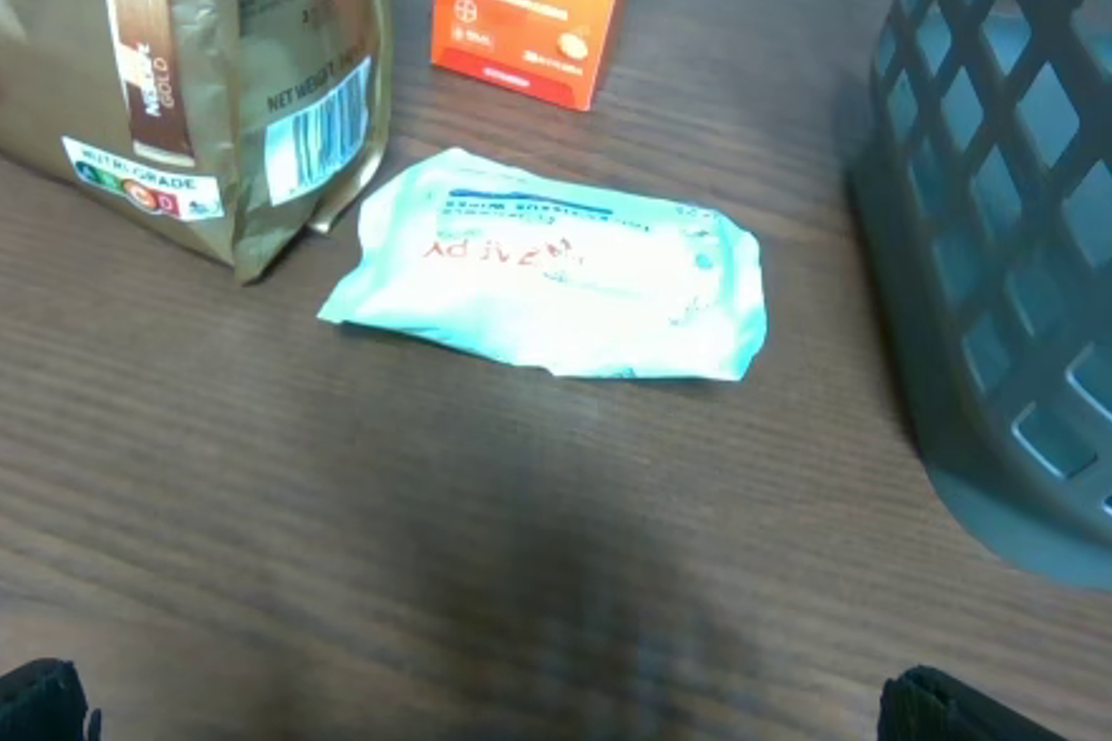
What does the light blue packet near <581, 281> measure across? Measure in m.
About 0.057 m, judging by the image.
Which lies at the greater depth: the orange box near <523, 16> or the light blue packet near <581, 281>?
The orange box sits farther back.
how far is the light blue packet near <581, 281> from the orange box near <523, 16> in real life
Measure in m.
~0.129 m
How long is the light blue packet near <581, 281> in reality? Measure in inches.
5.0 in end to end.
